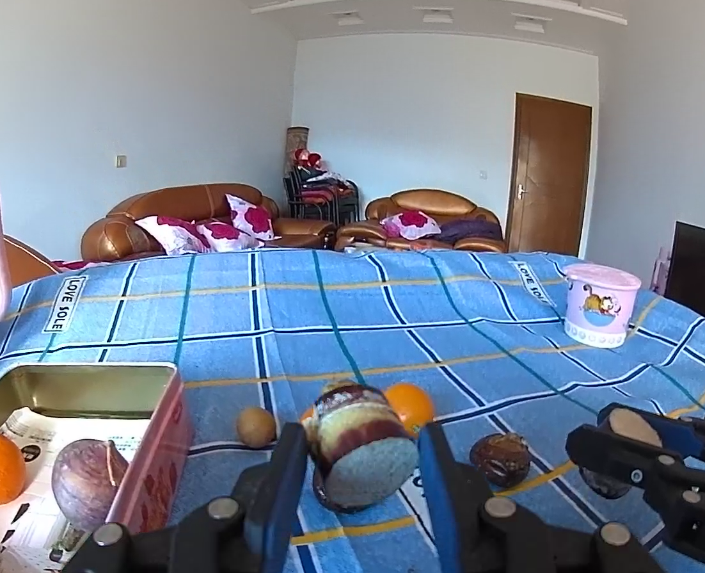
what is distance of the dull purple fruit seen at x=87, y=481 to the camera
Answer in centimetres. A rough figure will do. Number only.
12

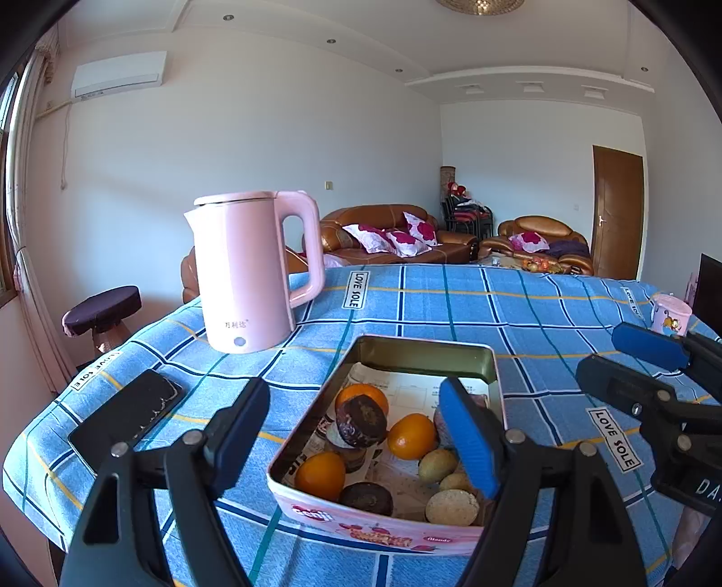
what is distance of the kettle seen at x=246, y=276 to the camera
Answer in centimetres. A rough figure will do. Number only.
34

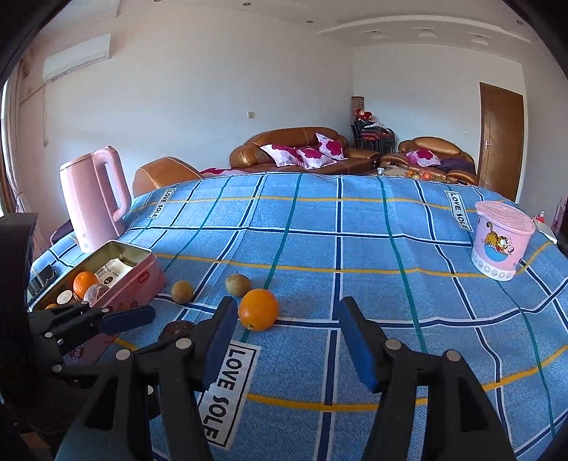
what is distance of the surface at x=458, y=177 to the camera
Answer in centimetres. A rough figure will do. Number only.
214

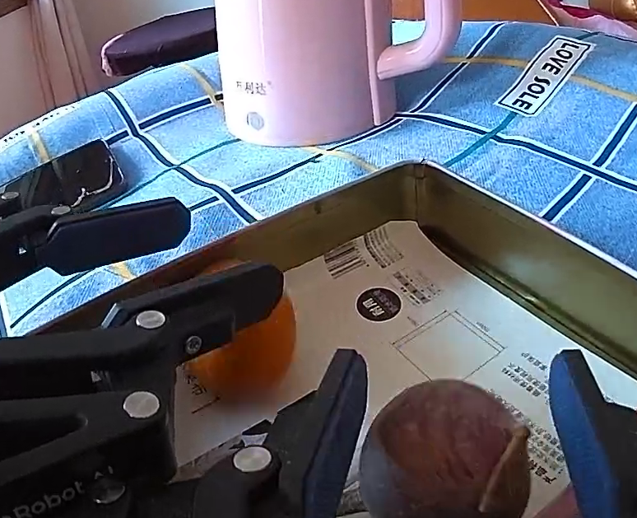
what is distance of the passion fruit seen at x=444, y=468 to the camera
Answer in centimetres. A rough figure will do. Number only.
10

